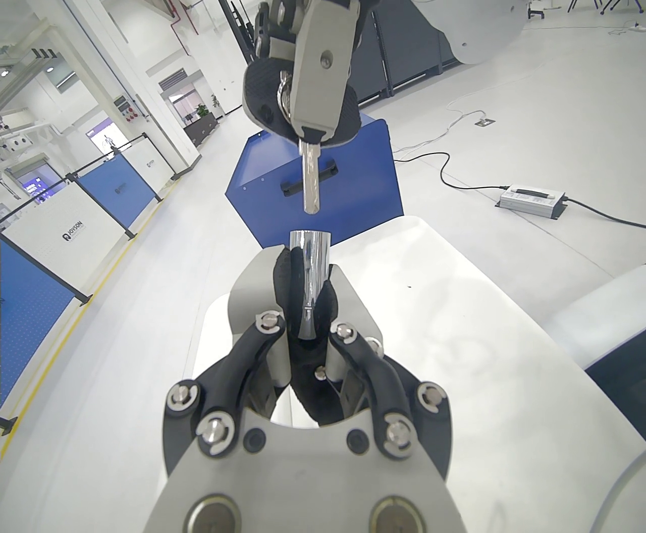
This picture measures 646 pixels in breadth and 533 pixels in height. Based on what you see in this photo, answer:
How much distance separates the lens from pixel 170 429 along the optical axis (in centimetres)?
6.3

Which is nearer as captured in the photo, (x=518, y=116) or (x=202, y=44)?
(x=518, y=116)

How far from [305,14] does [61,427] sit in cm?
244.2

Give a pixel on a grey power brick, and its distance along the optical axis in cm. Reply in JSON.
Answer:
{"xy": [532, 198], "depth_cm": 115.9}

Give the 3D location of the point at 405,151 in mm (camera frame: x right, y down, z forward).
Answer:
(908, -1133, 2245)

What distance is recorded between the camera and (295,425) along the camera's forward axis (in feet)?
1.177

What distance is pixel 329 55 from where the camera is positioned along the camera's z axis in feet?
0.306

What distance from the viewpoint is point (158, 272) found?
2.515 m

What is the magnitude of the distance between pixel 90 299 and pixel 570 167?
456.1cm

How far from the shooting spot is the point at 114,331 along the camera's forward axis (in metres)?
2.028

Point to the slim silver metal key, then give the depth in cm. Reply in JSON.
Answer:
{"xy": [311, 177], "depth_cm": 11.7}

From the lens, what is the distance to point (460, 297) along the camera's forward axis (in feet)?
1.296

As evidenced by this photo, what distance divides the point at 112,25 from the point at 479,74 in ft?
20.237

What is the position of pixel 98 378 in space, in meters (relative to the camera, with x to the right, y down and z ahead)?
(-1.532, 0.781, 1.663)

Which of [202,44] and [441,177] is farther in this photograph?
[202,44]

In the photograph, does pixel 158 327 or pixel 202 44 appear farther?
pixel 202 44

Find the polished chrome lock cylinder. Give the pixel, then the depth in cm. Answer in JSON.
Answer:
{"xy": [308, 273], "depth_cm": 10.9}

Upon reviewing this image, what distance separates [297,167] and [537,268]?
43.71 inches

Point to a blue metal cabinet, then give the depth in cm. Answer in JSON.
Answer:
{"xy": [262, 174], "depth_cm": 62.3}

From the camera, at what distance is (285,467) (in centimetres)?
5.5

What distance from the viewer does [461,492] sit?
0.237m
